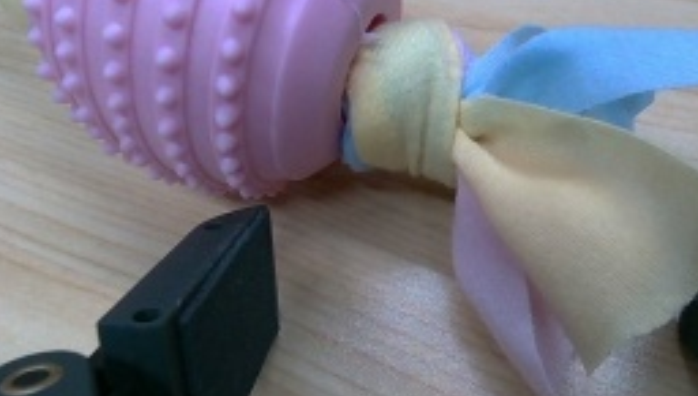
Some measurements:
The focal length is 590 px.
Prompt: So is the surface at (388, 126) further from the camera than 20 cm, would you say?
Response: nope

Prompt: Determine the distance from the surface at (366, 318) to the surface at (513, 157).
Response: The distance from the surface at (366, 318) to the surface at (513, 157) is 3.9 cm.

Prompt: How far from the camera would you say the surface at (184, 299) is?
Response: The surface at (184, 299) has a depth from the camera of 6.7 cm.

